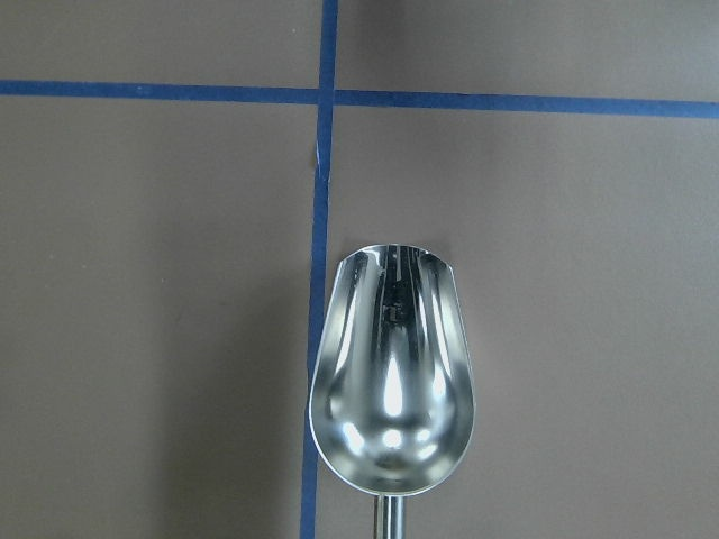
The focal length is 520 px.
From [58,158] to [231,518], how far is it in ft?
0.882

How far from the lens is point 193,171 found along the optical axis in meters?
0.344

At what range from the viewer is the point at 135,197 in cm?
34.6

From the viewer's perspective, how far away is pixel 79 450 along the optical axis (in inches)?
13.98

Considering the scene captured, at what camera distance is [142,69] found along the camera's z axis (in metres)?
0.342

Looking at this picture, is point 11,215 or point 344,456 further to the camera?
point 11,215

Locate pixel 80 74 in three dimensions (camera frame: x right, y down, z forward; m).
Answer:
(-0.186, -0.128, 0.344)

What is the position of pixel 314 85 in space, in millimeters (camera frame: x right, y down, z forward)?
(-31, -119, 338)

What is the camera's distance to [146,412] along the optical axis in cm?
35.2

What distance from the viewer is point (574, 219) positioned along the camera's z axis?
1.101ft

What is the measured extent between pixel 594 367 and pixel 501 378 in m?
0.061

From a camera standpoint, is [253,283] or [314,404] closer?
[314,404]

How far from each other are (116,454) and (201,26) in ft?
0.960

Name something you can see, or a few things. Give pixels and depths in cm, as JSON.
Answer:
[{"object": "metal scoop", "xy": [392, 376], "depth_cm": 32.0}]

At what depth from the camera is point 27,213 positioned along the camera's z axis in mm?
349

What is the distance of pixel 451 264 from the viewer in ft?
1.117

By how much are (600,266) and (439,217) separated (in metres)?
0.109
